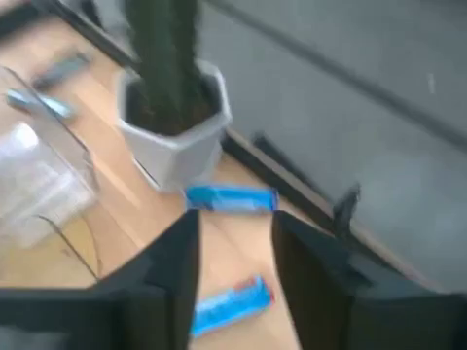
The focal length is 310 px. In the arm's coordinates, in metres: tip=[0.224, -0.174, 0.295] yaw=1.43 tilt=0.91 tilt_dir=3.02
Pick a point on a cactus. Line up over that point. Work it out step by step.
Cactus: at (161, 19)
Going straight down, the gripper lands at: (216, 321)
Error right in the image ≈ -0.043 m
Error up in the image ≈ 0.183 m
Image right, in the arm's axes = (cos(yaw), sin(yaw)) = (cos(1.43), sin(1.43)) = (0.140, 0.990)
Image up, in the arm's axes = (-sin(yaw), cos(yaw)) = (-0.990, 0.140)
Move = error right × image right + error up × image up = -0.043 × (0.140, 0.990) + 0.183 × (-0.990, 0.140) = (-0.187, -0.017) m
Goal = tip + move = (0.224, -0.174) + (-0.187, -0.017) = (0.037, -0.191) m
Distance to move = √((-0.187)² + (-0.017)²) = 0.188 m
Lined up before the move (within 0.02 m)? 0.188 ≥ 0.02, so no
